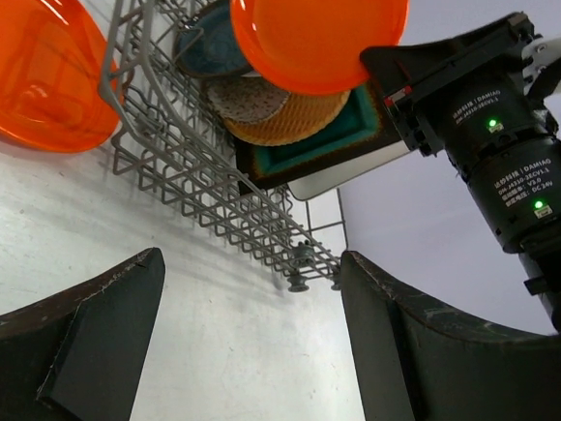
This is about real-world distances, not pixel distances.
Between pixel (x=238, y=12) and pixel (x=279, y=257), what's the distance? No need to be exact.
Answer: 328 mm
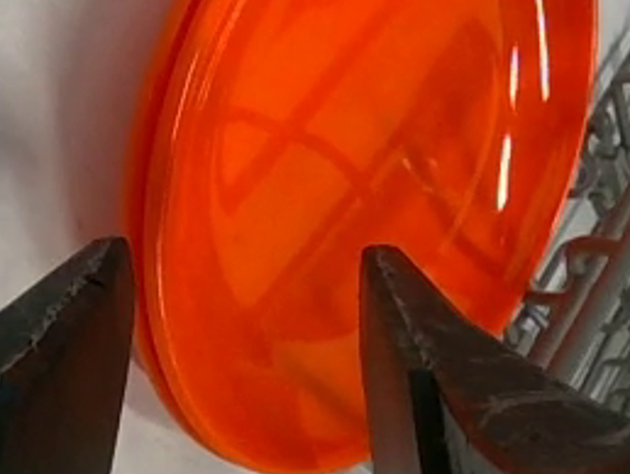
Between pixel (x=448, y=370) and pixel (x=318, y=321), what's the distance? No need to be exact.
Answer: 132 mm
